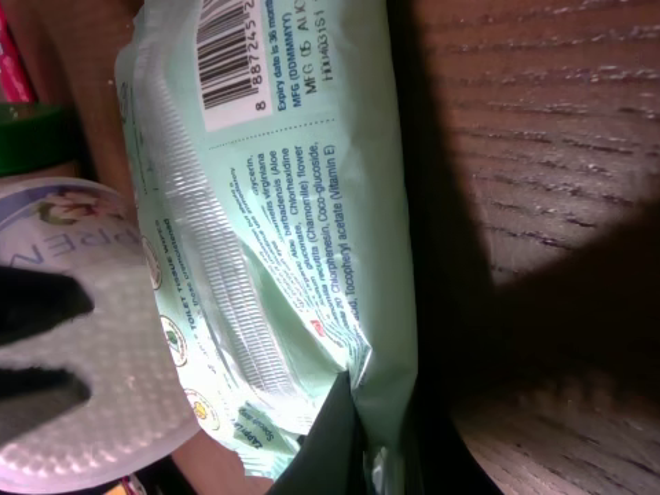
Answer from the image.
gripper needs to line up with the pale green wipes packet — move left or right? Left
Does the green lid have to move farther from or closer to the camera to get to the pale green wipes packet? Closer
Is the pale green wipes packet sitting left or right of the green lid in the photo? Right
